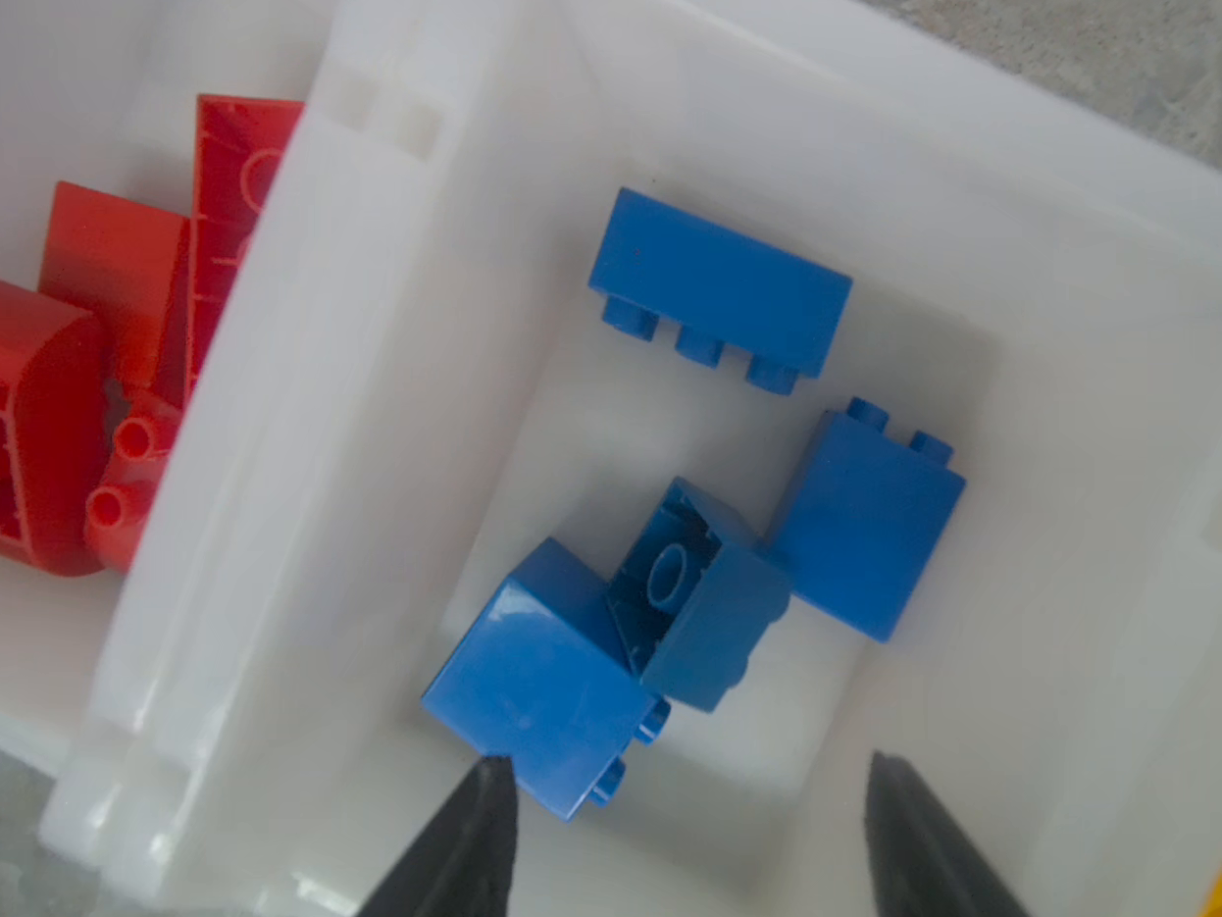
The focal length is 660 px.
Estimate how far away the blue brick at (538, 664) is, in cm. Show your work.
Real size ≈ 3.8 cm
Edges: (480, 616), (631, 741)
Size in the image = √((631 - 480)² + (741 - 616)²) = 196 px
Distance = focal length × real size / size in the image = 660 × 3.8 / 196 = 12.8 cm
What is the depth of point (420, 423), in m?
0.106
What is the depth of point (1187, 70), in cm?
15.1
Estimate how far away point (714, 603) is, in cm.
12.7
